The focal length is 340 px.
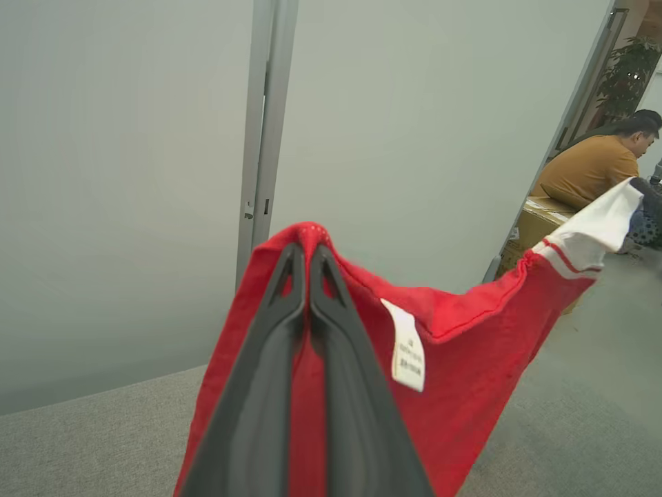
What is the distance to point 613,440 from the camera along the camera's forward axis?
0.486 metres

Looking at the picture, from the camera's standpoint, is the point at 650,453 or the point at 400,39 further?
the point at 400,39

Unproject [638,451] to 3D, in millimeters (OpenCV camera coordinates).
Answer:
(415, 274, 478)

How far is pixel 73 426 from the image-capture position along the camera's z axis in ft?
1.043

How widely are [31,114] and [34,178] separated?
3.14 inches

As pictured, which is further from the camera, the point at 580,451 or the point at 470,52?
the point at 470,52

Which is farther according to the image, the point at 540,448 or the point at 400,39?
the point at 400,39

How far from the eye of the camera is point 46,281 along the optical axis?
0.448m

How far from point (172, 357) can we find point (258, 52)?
22.83 inches

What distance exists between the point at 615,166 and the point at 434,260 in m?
1.512

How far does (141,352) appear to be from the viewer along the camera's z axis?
620 mm

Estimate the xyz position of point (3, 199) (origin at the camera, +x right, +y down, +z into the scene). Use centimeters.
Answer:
(-40.9, -6.0, 36.8)

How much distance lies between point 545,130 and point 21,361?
1.317 m

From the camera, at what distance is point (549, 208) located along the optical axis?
4.222 feet

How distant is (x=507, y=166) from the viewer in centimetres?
99.4

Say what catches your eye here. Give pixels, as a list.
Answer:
- label (409,345)
- garment (462,345)

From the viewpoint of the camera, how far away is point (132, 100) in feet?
1.346

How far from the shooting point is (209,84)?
1.480ft
